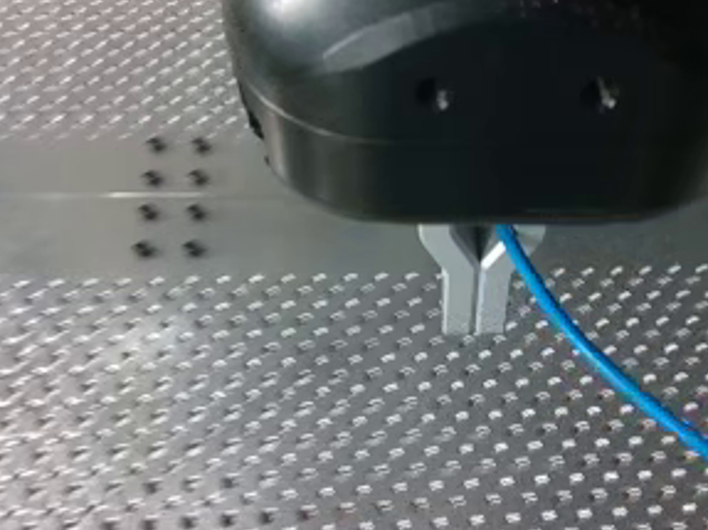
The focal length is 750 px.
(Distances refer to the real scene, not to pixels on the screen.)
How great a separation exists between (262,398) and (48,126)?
265 millimetres

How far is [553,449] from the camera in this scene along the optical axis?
1.383 ft

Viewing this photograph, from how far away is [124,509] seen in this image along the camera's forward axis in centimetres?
40.3

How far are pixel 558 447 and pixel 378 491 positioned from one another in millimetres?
107

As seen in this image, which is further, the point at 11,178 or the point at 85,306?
the point at 11,178

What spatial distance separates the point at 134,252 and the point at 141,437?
0.13 m

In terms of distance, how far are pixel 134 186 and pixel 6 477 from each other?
0.667ft

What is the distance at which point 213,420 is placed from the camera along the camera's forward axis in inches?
16.94

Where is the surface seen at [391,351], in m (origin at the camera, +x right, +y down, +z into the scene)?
(0.023, 0.053, 0.455)

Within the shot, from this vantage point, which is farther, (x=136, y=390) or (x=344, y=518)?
(x=136, y=390)

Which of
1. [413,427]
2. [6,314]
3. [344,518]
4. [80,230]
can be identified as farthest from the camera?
[80,230]

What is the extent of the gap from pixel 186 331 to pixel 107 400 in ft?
0.19

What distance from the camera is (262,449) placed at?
42.1 cm

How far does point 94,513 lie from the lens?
402mm

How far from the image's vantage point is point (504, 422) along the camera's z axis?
430mm

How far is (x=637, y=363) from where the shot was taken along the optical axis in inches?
17.82

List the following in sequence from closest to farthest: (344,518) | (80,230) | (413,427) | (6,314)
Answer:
(344,518) < (413,427) < (6,314) < (80,230)

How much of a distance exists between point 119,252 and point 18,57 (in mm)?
205

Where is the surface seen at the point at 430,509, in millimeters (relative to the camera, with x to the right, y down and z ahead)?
(41, 132, 402)

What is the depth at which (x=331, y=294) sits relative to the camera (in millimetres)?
480

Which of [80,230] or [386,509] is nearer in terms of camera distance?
[386,509]

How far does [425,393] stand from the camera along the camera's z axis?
0.44 metres

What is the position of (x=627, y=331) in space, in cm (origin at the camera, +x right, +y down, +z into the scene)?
(17.4, 4.2, 46.5)
